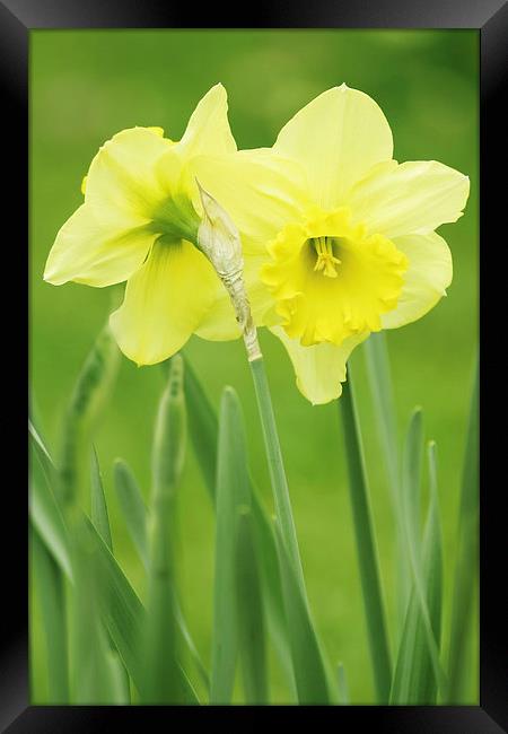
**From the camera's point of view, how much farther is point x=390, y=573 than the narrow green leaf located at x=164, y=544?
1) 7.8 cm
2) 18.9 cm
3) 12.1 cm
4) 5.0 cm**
1)

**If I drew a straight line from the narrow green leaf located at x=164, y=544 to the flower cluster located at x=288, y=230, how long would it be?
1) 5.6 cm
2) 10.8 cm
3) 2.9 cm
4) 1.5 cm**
2)

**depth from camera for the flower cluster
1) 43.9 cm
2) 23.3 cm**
1)

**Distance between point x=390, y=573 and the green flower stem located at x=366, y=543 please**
2.5 cm

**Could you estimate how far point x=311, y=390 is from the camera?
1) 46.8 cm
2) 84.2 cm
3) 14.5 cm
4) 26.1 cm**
1)

